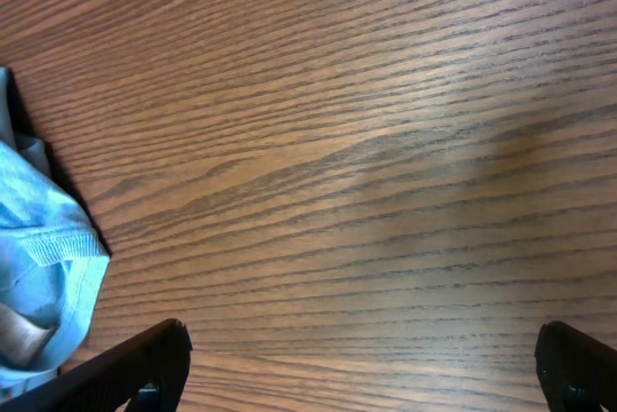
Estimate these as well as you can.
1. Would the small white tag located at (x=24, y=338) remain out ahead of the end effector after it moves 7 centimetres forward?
Yes
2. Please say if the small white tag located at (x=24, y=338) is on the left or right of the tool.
Left for the small white tag located at (x=24, y=338).
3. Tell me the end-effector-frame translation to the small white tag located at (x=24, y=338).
Shift 24.0 centimetres left, 12.3 centimetres down and 12.4 centimetres forward.
